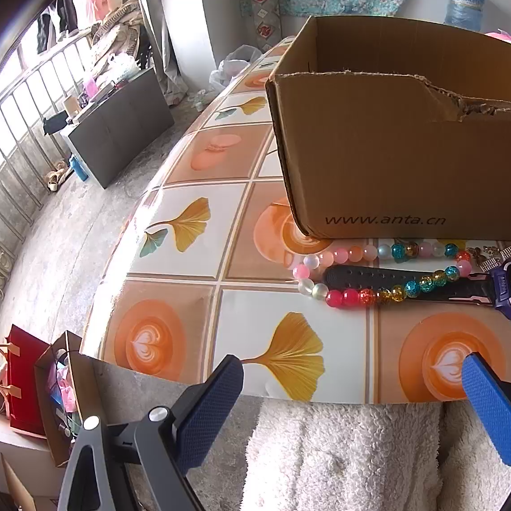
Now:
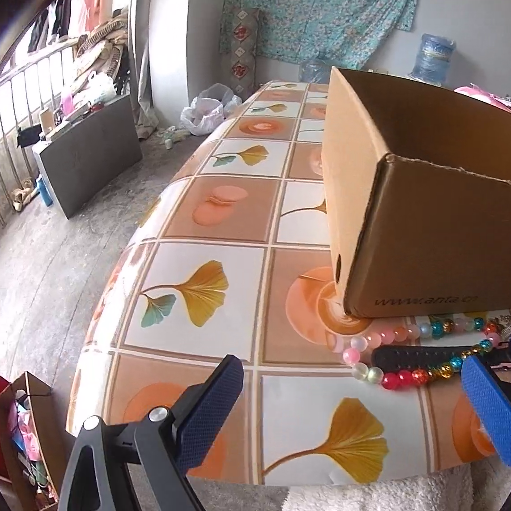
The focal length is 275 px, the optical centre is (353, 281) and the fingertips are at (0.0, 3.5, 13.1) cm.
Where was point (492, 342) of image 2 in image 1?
[461, 271]
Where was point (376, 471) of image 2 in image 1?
[309, 390]
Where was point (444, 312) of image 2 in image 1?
[412, 237]
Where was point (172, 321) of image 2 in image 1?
[162, 249]
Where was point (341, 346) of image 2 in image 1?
[296, 264]
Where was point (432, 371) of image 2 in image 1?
[380, 292]
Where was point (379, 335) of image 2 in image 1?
[332, 254]
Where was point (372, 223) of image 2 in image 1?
[285, 140]
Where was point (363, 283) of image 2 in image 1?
[303, 199]
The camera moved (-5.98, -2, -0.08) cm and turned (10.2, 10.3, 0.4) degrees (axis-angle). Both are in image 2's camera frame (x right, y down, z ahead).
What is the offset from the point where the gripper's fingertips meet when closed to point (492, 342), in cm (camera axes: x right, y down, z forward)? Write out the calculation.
In image 1: (461, 271)
Lens distortion: too large to triangulate
Estimated depth ≈ 17.1 cm
Right of the camera ≈ 9.8 cm
Down from the camera ≈ 4.3 cm
Offset = (right, down, depth) − fingertips = (9.8, 4.3, 17.1) − (0.0, 3.5, 13.1) = (9.8, 0.8, 4.0) cm
Between the fingers? no
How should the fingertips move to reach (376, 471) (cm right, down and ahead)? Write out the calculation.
In image 1: (309, 390)
Lens distortion: large, but it has little effect on this depth
Without the rotation = (309, 390) rotated by (-10.2, -10.3, -0.4) degrees = (250, 460)
Disparity in x = 250 − 376 = -126 px
Pixels from centre = 250 − 353 = -103 px
Depth = (focal length × move right − pixels from centre × move ahead) / disparity = (275 × (-5.98) − (-103) × (-0.08)) / (-126) = (-1644.5 − 8.24) / (-126) = -1652.74 / (-126) = 13.1 cm
Right of the camera ≈ 1.3 cm
Down from the camera ≈ 11.0 cm
Offset = (right, down, depth) − fingertips = (1.3, 11.0, 13.1) − (0.0, 3.5, 13.1) = (1.3, 7.5, 0.0) cm
Between the fingers? no
